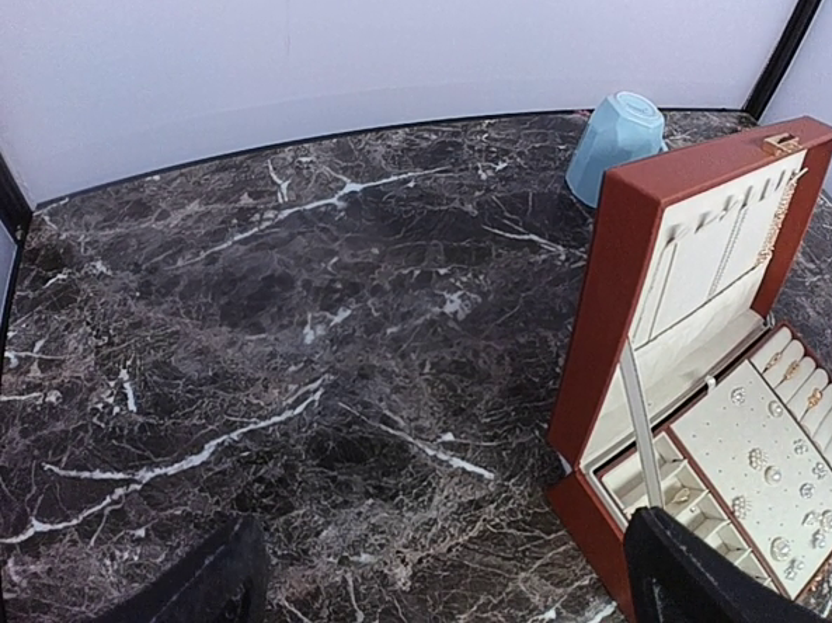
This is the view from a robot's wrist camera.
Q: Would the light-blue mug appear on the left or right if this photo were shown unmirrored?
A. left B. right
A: B. right
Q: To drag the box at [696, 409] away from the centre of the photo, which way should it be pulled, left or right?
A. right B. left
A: A. right
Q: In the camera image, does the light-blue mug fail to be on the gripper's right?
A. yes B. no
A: B. no
